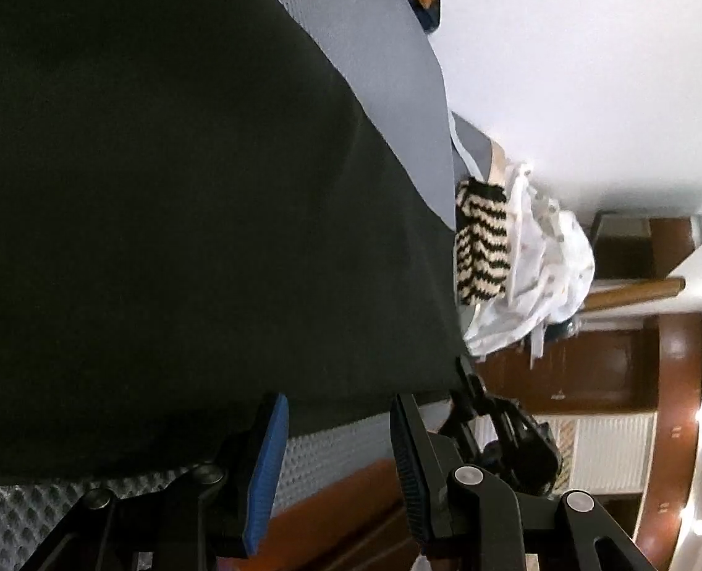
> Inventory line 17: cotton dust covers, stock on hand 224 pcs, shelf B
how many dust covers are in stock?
224 pcs
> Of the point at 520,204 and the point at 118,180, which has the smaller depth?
the point at 118,180
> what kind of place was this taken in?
indoors, in a room of a home
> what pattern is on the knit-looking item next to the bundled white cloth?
It has black and cream zigzag stripes.
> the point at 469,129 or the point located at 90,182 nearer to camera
the point located at 90,182
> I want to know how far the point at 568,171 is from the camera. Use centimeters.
97 cm
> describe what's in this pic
A sideways view of a room with gripper fingers in front of a large dark cloth on a grey surface, with a zigzag-patterned item, a bundle of white fabric and brown wooden woodwork beyond.
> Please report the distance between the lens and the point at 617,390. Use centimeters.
310 cm
